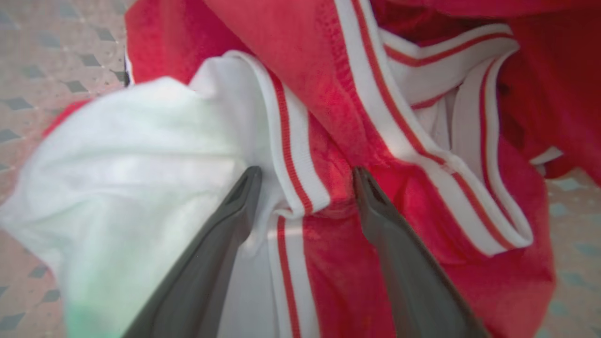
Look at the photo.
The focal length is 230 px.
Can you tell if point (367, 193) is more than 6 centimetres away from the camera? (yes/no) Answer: yes
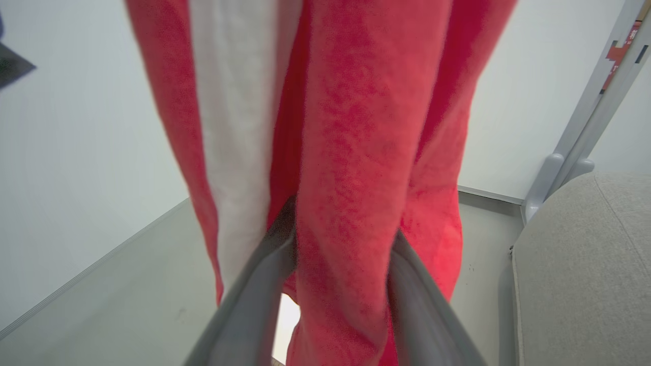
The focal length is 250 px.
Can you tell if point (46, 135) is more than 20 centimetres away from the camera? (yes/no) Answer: yes
